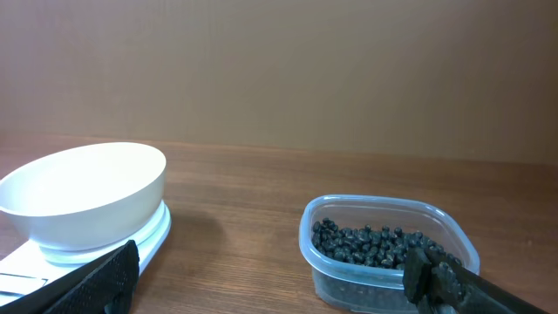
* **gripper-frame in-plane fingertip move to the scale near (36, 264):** 25.7 centimetres to the left and 15.8 centimetres down.
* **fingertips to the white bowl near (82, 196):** 37.9 centimetres.
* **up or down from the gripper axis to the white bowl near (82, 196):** Down.
